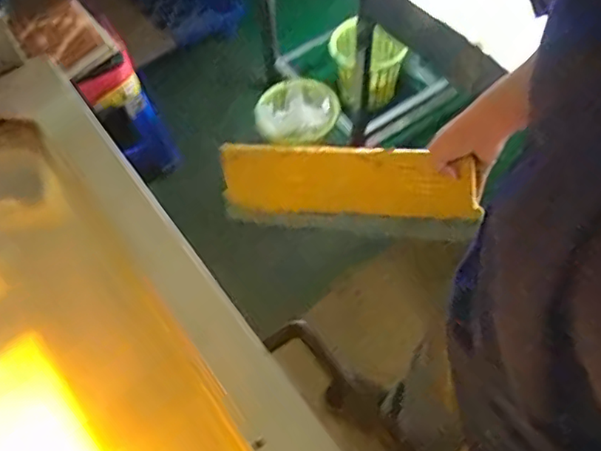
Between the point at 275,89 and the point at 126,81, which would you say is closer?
the point at 126,81

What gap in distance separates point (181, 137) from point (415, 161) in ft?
4.387

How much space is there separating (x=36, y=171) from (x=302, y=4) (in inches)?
47.28

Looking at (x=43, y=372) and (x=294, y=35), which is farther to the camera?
(x=294, y=35)

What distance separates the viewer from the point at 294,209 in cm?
93.1

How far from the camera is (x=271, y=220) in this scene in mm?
945

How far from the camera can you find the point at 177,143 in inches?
77.14

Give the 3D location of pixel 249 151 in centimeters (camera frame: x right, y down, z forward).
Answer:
(-8.1, -11.8, 93.3)

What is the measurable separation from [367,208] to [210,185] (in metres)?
1.233

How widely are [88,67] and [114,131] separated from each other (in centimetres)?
23.7

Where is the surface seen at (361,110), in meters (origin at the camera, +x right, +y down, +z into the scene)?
(0.191, -0.359, 1.851)

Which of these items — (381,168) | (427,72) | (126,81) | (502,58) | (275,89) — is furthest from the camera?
(427,72)

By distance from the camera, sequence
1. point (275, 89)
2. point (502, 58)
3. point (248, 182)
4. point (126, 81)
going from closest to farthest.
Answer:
point (248, 182) < point (502, 58) < point (126, 81) < point (275, 89)

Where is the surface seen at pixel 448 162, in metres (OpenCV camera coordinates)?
(0.190, -0.081, 0.766)

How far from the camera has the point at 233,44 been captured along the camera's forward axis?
7.002 feet

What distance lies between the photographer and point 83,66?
1.552 meters

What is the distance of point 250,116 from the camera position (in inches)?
82.41

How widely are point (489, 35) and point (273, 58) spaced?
2.795 feet

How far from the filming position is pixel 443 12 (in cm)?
145.7

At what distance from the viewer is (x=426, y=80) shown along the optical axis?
81.24 inches

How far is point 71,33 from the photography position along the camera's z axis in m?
1.565

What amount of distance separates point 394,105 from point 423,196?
1207mm

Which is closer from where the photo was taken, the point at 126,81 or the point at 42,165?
the point at 42,165
